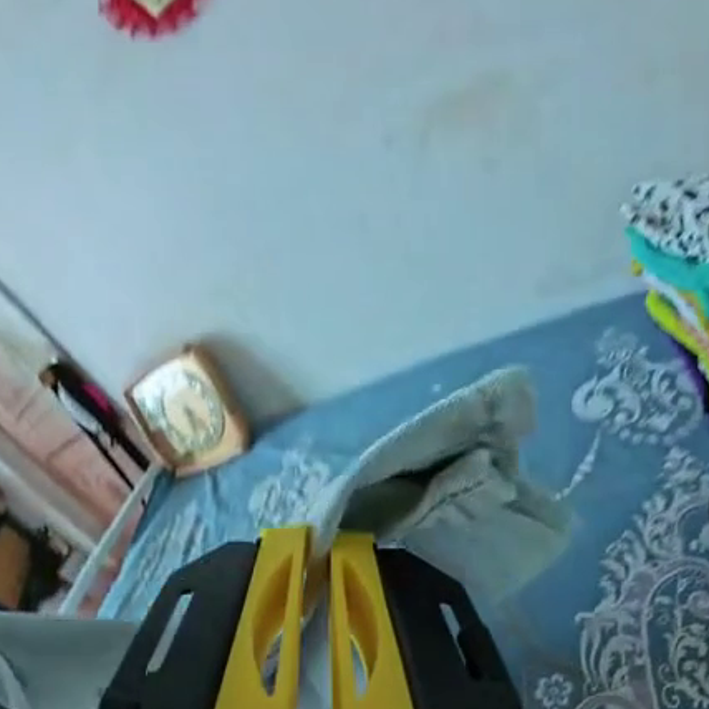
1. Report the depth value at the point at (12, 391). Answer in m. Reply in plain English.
Roughly 1.581 m.
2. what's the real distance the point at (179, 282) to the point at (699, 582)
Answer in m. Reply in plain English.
Around 1.179 m.
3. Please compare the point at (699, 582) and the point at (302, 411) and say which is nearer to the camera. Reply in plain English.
The point at (699, 582) is closer to the camera.
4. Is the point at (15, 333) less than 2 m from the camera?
yes
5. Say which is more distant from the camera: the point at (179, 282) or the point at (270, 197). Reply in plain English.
The point at (179, 282) is deeper.
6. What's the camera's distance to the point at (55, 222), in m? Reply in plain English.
Roughly 1.123 m from the viewpoint.
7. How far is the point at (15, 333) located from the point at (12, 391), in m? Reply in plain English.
About 0.355 m.
